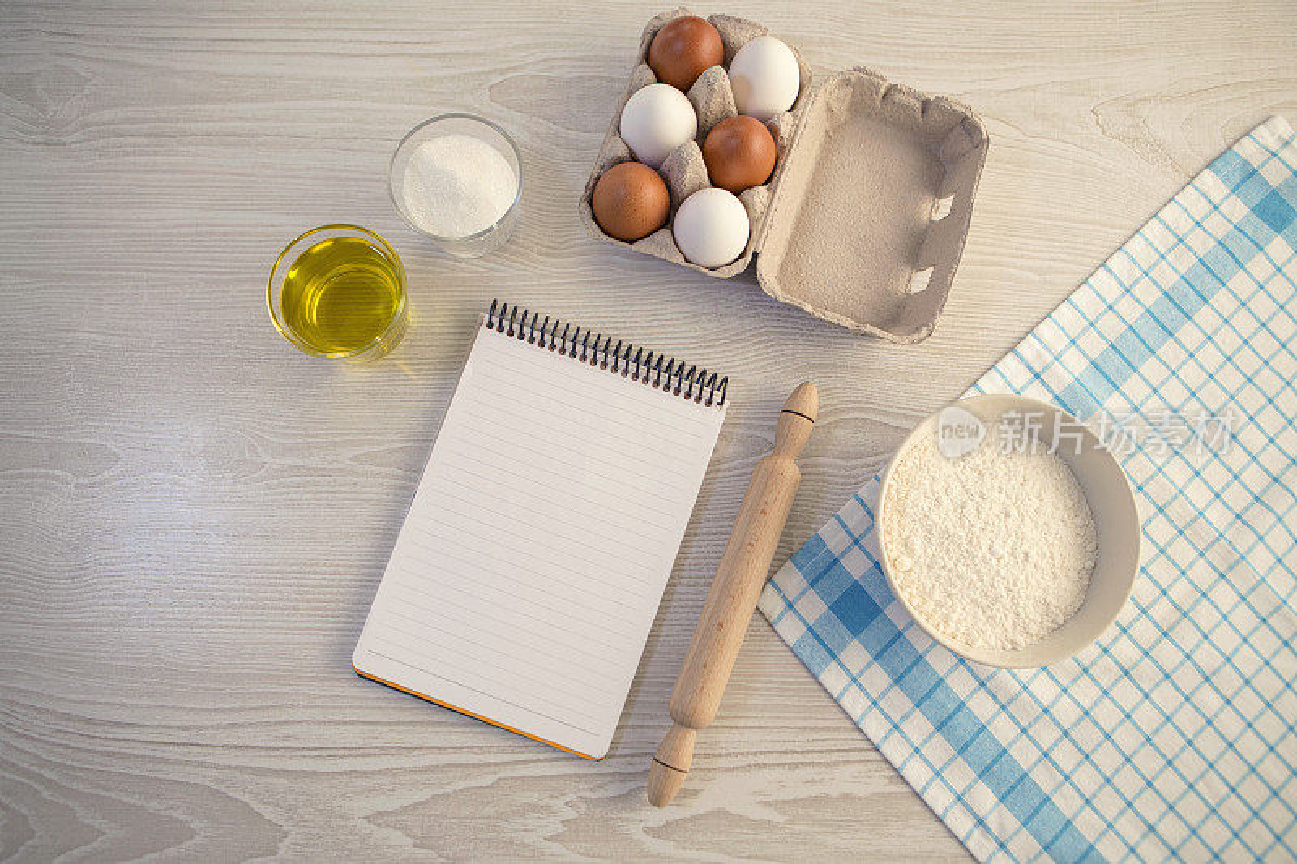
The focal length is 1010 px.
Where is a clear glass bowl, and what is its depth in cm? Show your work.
Location: (480, 133)
Endpoints: (435, 117), (485, 253)
Span in pixels = sqrt((485 - 435)**2 + (253 - 117)**2) = 145 px
Real span ~ 8.6 cm
Distance = focal length * real span / span in pixels = 1010 * 8.6 / 145 = 59.9 cm
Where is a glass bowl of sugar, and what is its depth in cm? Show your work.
Location: (458, 183)
Endpoints: (430, 119), (490, 252)
Span in pixels = sqrt((490 - 430)**2 + (252 - 119)**2) = 146 px
Real span ~ 8.4 cm
Distance = focal length * real span / span in pixels = 1010 * 8.4 / 146 = 58.1 cm
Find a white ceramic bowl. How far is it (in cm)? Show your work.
Location: (1101, 504)
Endpoints: (1007, 397), (1082, 647)
Span in pixels = sqrt((1082 - 1007)**2 + (647 - 397)**2) = 261 px
Real span ~ 13.5 cm
Distance = focal length * real span / span in pixels = 1010 * 13.5 / 261 = 52.2 cm
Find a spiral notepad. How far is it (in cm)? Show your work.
Location: (543, 530)
Endpoints: (472, 715), (615, 342)
Span in pixels = sqrt((615 - 472)**2 + (715 - 342)**2) = 399 px
Real span ~ 22.8 cm
Distance = focal length * real span / span in pixels = 1010 * 22.8 / 399 = 57.7 cm
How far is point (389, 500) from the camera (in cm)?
59.5
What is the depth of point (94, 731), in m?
0.58
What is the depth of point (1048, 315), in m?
0.60
